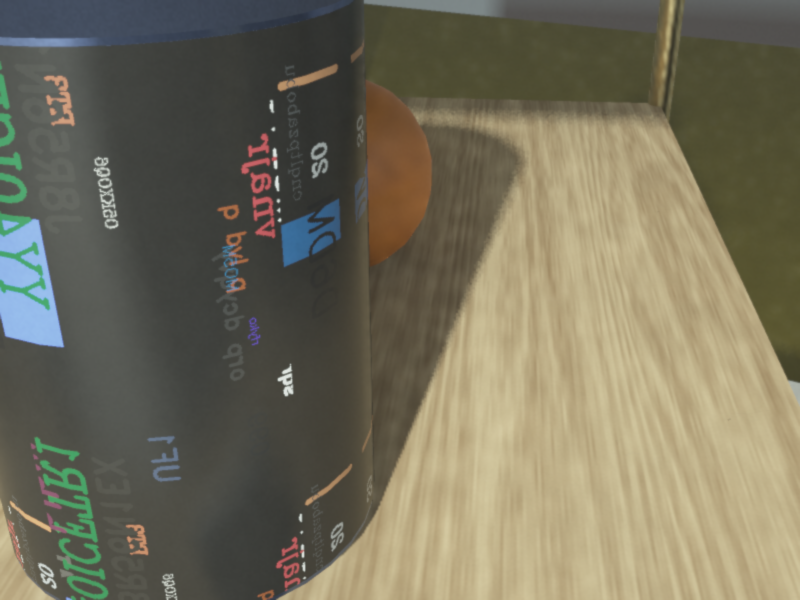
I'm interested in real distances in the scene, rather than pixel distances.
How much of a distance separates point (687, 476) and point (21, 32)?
6.29 inches

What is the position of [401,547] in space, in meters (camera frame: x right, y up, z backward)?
(0.000, -0.049, -0.190)

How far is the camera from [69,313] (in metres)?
0.138

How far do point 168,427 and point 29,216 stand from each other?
0.126 ft

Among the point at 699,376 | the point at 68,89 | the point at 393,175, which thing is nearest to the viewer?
the point at 68,89

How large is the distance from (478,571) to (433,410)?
0.055 metres

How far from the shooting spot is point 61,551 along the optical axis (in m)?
0.164

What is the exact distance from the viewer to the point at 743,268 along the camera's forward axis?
2434mm

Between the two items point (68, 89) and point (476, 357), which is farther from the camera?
point (476, 357)

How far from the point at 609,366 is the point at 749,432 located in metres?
0.040

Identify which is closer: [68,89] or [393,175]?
[68,89]

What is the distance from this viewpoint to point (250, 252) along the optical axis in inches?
5.53

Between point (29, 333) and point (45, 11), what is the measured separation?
0.157 feet

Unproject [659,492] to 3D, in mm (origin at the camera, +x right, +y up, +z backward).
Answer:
(56, -41, -205)

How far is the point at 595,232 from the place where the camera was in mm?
325

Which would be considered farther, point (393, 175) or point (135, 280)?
point (393, 175)

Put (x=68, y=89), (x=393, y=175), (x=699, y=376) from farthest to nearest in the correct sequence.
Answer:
(x=393, y=175), (x=699, y=376), (x=68, y=89)

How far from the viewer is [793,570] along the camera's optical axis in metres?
0.184

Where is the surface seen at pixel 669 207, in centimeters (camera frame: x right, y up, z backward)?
(9.7, 3.3, -34.4)

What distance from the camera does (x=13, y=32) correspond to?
12.0cm

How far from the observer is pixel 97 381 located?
5.66 inches

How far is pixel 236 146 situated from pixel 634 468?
0.407ft

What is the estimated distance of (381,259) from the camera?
0.943 feet
